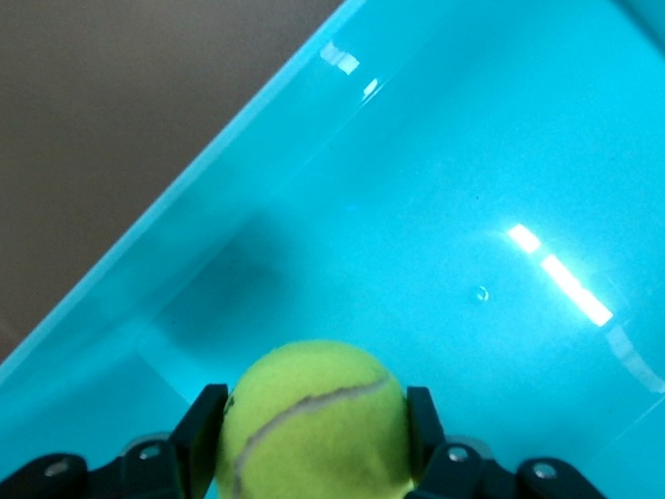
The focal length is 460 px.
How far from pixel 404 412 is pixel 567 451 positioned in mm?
164

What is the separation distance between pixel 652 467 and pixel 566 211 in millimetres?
129

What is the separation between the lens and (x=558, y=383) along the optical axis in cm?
24.6

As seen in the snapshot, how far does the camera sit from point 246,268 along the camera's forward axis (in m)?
0.245

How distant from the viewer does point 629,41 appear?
0.216 metres

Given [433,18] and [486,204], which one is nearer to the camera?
[433,18]

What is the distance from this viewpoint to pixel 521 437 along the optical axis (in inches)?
9.87

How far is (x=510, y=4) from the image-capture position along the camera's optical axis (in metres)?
0.221

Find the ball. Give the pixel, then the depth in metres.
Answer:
[313, 430], 0.129 metres

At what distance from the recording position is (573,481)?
0.330ft

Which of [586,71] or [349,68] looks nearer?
[349,68]

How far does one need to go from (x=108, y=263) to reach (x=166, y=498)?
7.4cm

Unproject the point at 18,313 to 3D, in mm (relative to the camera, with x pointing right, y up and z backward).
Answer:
(-171, -35, -257)

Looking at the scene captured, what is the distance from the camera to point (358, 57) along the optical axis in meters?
0.169

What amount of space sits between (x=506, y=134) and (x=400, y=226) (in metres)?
0.071

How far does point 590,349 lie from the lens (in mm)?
242

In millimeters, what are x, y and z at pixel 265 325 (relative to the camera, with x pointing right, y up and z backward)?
(-35, -40, -249)
